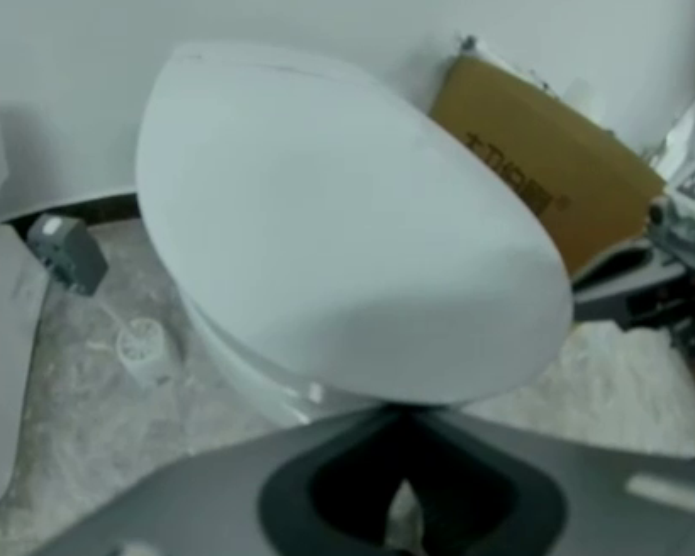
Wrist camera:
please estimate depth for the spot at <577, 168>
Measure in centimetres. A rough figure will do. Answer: The z-distance from the camera to the spot at <577, 168> is 38 cm.
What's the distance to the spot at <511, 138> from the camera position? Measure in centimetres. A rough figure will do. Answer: The distance from the camera to the spot at <511, 138> is 51 cm.
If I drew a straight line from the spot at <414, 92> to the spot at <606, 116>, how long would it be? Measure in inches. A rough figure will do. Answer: A straight line from the spot at <414, 92> to the spot at <606, 116> would be 60 in long.
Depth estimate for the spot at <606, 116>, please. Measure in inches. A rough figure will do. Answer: In camera coordinates, the spot at <606, 116> has a depth of 38 in.
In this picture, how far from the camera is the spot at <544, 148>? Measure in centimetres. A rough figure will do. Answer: The spot at <544, 148> is at a depth of 44 cm.
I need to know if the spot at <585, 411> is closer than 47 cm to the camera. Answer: no
